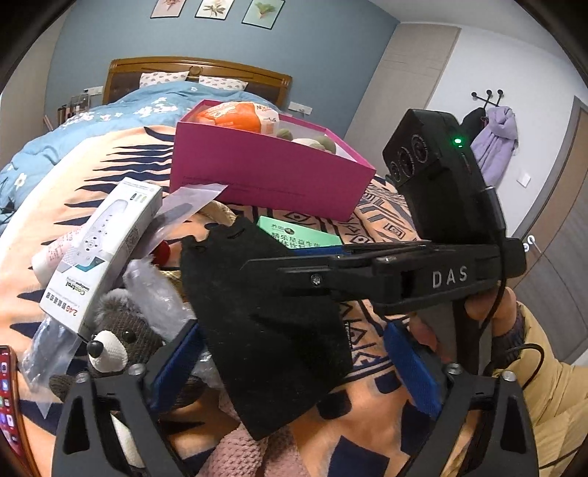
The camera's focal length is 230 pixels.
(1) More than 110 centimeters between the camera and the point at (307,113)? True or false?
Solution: true
